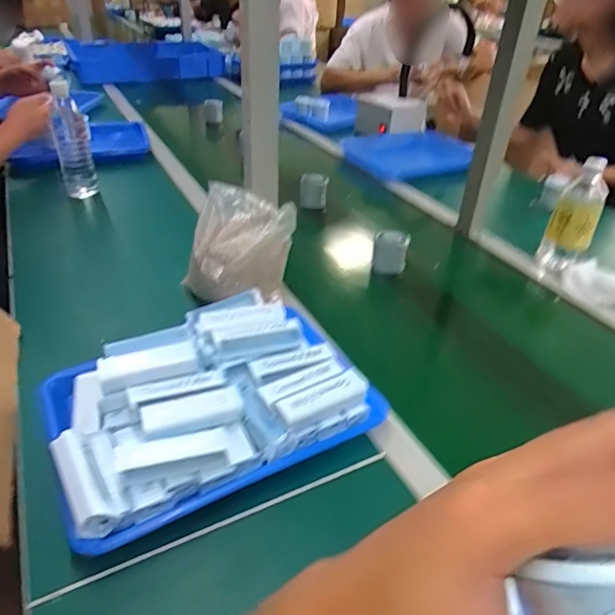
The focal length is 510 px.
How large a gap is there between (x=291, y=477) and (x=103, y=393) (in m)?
0.216

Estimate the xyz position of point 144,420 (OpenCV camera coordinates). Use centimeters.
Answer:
(-16.5, 11.4, 51.3)

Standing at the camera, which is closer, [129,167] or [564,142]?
[129,167]

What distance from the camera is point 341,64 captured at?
1.952m

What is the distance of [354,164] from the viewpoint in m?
1.357

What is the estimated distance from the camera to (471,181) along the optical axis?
949mm

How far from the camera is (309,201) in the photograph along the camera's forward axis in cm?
106.2

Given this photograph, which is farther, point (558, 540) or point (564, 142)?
point (564, 142)

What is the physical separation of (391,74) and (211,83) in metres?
0.767

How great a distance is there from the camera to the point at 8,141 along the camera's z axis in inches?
44.24

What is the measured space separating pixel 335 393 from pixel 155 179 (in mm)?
975

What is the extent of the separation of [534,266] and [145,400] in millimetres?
724

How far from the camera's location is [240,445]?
54.1 centimetres

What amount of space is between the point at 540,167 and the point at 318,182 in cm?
66.8

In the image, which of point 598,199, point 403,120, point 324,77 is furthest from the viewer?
point 324,77

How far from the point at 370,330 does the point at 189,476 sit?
0.891 metres

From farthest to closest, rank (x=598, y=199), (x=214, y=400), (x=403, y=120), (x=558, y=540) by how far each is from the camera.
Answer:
1. (x=403, y=120)
2. (x=598, y=199)
3. (x=214, y=400)
4. (x=558, y=540)

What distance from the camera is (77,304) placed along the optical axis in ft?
4.674

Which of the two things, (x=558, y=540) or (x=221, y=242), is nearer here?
(x=558, y=540)

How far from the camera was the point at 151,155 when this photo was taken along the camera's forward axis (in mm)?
1268

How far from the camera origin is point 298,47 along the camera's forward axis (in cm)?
222.4

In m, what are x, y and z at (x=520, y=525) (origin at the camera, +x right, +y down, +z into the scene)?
(0.062, 0.063, 0.148)

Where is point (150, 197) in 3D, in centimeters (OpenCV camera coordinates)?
(-41.9, -29.3, 134.9)
